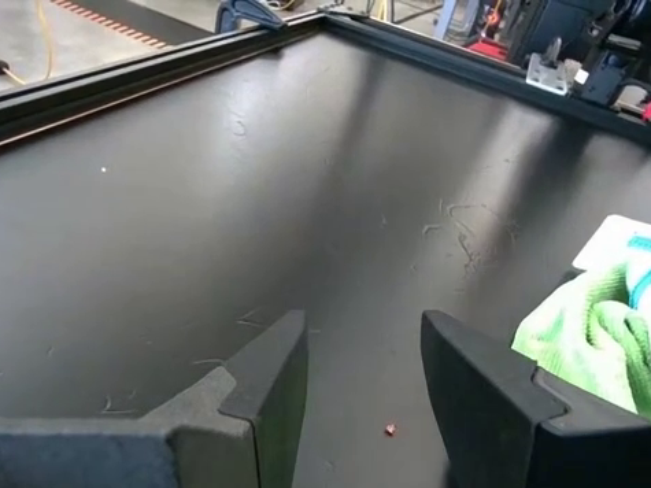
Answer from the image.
Tell me which way, left or right, the TCP should go for the paper tag seen at (603,252). Reply in plain English.
Right, no doubt.
Determine if the end effector, advanced 15 inches along its pointing direction, would still be short of the paper tag seen at (603,252). Reply YES or NO.
NO
